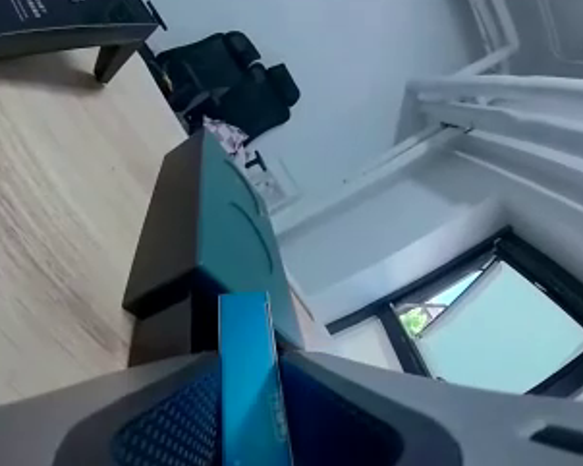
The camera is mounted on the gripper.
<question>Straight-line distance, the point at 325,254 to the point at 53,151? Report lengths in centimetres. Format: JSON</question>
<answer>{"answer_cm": 183}</answer>
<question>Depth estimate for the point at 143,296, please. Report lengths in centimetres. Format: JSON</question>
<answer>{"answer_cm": 18}</answer>
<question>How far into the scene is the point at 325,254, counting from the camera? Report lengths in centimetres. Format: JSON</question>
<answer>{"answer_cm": 195}</answer>
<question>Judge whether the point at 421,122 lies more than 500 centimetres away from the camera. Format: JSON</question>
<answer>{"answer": false}</answer>
